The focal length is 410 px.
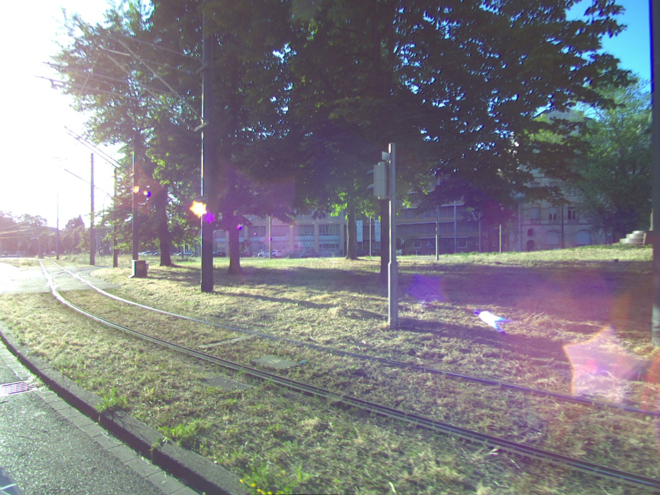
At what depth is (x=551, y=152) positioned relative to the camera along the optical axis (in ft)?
30.2

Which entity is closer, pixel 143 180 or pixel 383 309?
pixel 383 309

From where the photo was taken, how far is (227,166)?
17.7 m

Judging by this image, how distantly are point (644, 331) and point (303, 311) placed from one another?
576cm

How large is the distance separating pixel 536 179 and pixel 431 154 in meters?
2.27

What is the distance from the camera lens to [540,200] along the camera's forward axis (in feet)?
36.9

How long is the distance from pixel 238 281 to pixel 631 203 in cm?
4681

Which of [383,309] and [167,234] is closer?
[383,309]

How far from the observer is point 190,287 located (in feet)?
48.6

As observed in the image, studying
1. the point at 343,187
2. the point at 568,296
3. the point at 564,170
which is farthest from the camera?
the point at 343,187

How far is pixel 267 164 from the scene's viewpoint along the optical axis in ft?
48.9

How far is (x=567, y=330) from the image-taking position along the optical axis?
6.39 metres

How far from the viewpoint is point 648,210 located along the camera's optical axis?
46.0 metres

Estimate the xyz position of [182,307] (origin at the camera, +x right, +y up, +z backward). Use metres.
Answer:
(-3.99, -1.58, -10.82)

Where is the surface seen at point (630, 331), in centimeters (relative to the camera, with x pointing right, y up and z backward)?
(439, -119, -636)

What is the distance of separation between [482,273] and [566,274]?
8.07 feet

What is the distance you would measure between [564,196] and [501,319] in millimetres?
4650

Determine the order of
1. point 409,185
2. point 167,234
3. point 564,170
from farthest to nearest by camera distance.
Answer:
point 167,234, point 409,185, point 564,170

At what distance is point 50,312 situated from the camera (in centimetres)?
991

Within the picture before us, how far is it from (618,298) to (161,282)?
603 inches

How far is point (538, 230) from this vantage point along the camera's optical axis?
73.8 metres

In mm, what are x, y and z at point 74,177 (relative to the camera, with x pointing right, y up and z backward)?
(-17790, 4697, -27469)

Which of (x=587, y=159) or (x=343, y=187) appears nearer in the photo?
(x=587, y=159)
